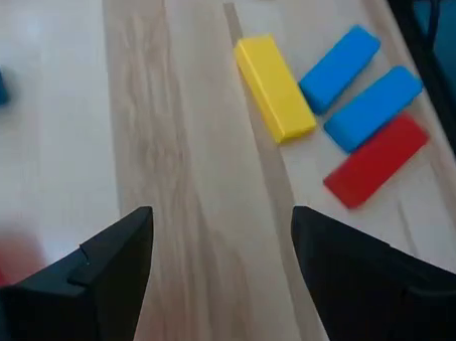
Determine the distance from the red block @ <372, 164> to the blue block @ <336, 69>. Reply in plain English.
Somewhere around 70mm.
What gripper opening do I need for the red block @ <372, 164>? Reply in plain English.
Somewhere near 24mm.
Tell me if the small yellow block @ <285, 110> is wider than 15mm.
yes
I'd like the distance from the camera to the red block @ <372, 164>. Reply in plain English.
Depth: 199mm.
Measure the width of the blue block @ <336, 69> from the image. Reply in plain English.
Roughly 25mm.
